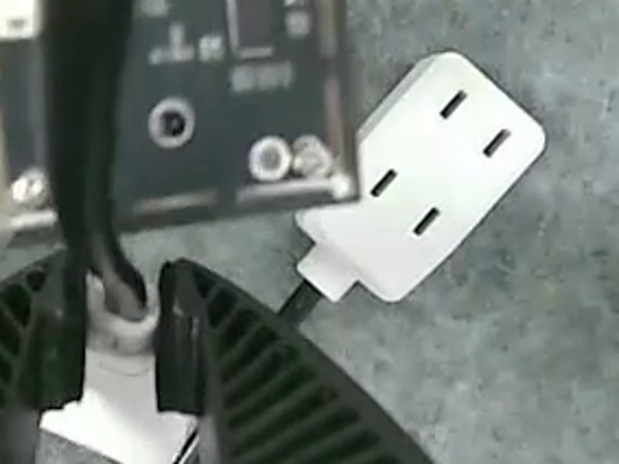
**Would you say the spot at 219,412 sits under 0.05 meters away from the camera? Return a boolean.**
false

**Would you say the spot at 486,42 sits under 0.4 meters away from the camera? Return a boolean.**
true

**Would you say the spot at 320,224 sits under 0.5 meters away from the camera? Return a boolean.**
true

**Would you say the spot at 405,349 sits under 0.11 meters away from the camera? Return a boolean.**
false

